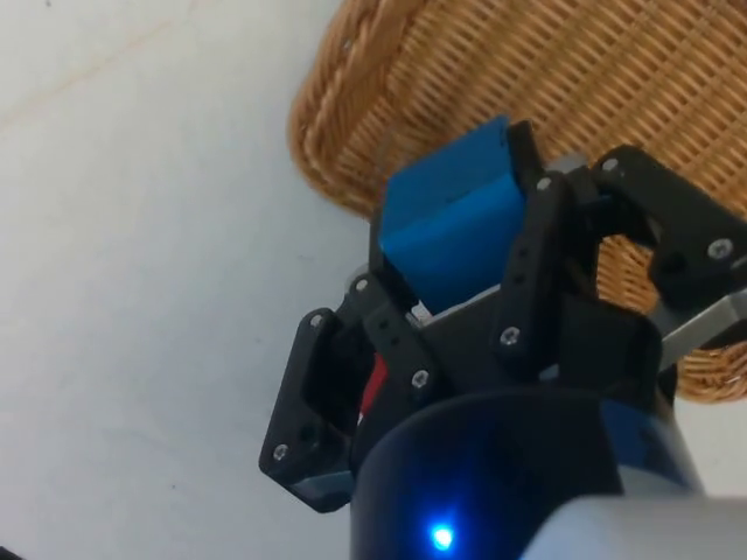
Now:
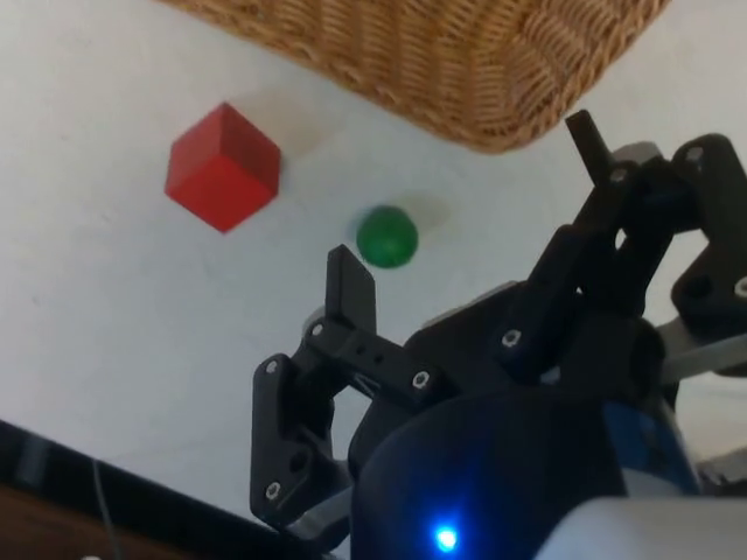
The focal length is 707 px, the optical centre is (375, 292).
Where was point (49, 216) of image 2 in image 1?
[216, 408]
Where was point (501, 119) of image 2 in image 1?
[713, 370]
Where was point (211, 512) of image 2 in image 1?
out of view
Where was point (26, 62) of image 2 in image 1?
[245, 273]
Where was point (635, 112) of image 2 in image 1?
out of view
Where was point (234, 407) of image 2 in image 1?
out of view
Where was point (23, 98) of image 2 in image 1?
[231, 304]
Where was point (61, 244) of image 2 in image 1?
[218, 435]
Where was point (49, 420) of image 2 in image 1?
out of view
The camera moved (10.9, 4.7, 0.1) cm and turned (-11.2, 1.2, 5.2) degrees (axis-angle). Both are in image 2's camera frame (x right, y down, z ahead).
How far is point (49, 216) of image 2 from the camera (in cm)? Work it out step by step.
Match in image 1: (216, 408)
Lens distortion: small
With the camera's turn undone = (216, 408) rotated by (11.2, -1.2, -5.2) degrees = (208, 284)
Parallax in x = 208 - 49 = 159 px
Pixels from centre = 208 - 375 = -167 px
Depth = (focal length × move right - pixels from centre × move ahead) / parallax = (707 × 10.9 - (-167) × 0.1) / 159 = (7706.3 - (-16.7)) / 159 = 7723 / 159 = 48.6 cm
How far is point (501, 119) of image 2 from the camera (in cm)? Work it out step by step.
Match in image 1: (713, 370)
Lens distortion: small
With the camera's turn undone = (713, 370) rotated by (11.2, -1.2, -5.2) degrees = (695, 201)
Parallax in x = 695 - 501 = 194 px
Pixels from centre = 695 - 375 = 320 px
Depth = (focal length × move right - pixels from centre × move ahead) / parallax = (707 × 10.9 - 320 × 0.1) / 194 = (7706.3 - 32) / 194 = 7674.3 / 194 = 39.6 cm
